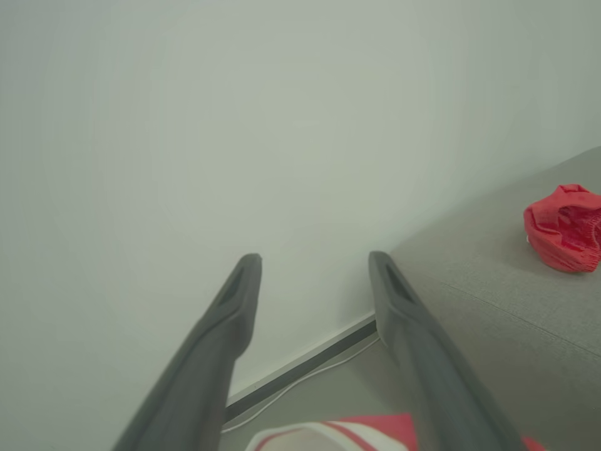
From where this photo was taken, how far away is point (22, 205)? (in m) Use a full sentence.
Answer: Looking through the camera, point (22, 205) is about 0.456 meters away.
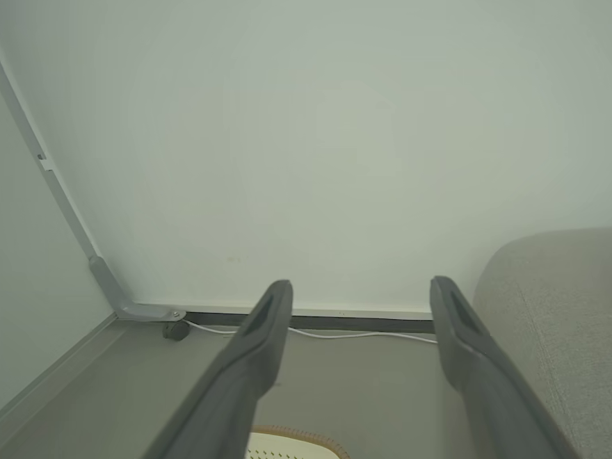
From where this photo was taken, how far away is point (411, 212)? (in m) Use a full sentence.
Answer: Looking through the camera, point (411, 212) is about 0.695 meters away.
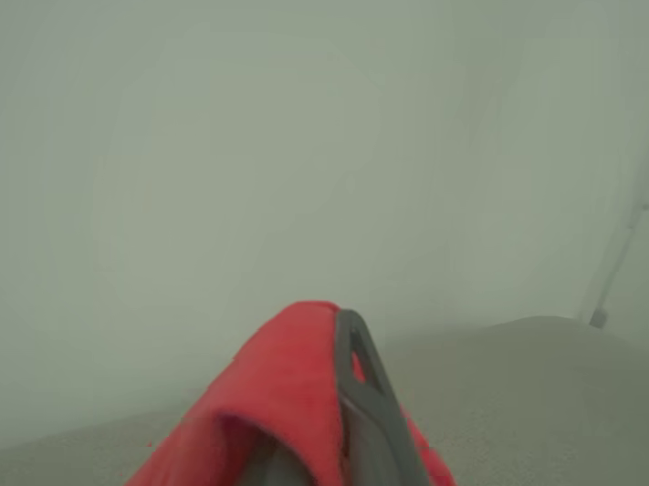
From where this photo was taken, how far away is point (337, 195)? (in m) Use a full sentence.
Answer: Looking through the camera, point (337, 195) is about 0.595 meters away.
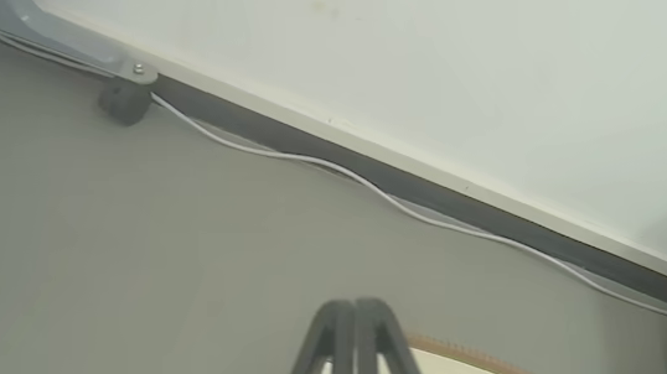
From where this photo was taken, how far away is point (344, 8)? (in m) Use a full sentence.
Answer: Looking through the camera, point (344, 8) is about 0.758 meters away.
